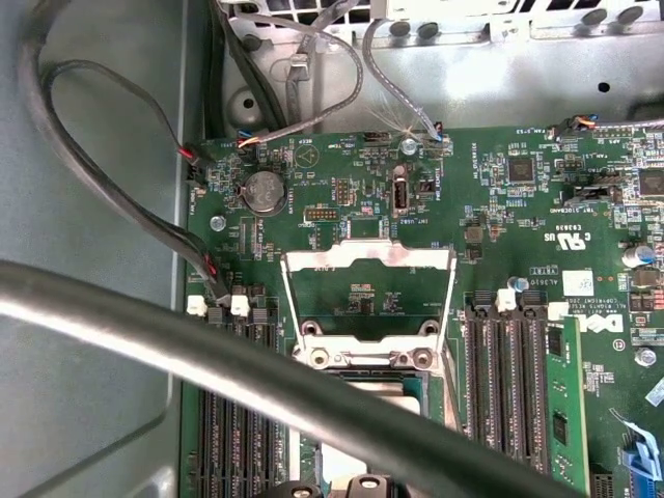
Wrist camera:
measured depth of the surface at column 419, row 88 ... 0.217 metres
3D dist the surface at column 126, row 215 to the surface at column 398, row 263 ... 0.091 metres
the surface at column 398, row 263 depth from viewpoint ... 0.144 metres
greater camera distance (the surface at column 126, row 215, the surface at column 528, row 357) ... The surface at column 528, row 357
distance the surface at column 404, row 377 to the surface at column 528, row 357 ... 0.055 metres
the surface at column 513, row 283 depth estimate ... 0.182 metres
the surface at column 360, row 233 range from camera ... 0.197 metres
